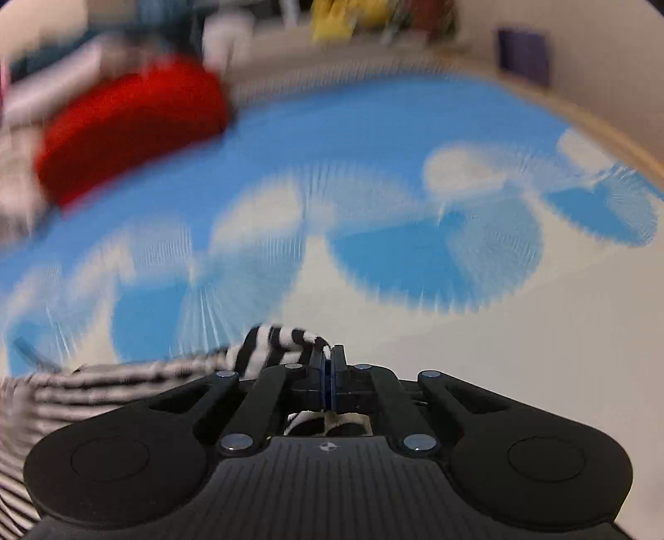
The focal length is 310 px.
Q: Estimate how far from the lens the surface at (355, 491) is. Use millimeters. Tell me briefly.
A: I'd say 44 millimetres.
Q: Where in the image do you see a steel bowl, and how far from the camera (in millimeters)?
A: I don't see any steel bowl in this image.
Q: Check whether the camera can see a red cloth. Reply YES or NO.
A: YES.
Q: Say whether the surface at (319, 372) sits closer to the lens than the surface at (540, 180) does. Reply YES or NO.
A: YES.
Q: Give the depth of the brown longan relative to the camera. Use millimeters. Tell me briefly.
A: I can't spot any brown longan.
